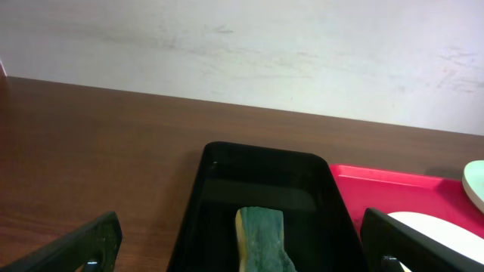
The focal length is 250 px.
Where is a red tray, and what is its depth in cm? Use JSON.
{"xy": [389, 191], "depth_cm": 39.8}
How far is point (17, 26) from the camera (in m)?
0.535
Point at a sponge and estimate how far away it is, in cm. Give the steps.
Pixel: (259, 221)
Opposite edges: (237, 242), (282, 238)
Apparent size = √((282 − 237)² + (242 − 238)²) = 45 px
Real size ≈ 4.8 cm
Distance = focal length × real size / apparent size = 250 × 4.8 / 45 = 26.7 cm
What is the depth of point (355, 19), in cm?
52.5
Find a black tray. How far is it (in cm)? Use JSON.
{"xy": [249, 176], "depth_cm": 38.1}
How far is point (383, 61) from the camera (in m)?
0.570
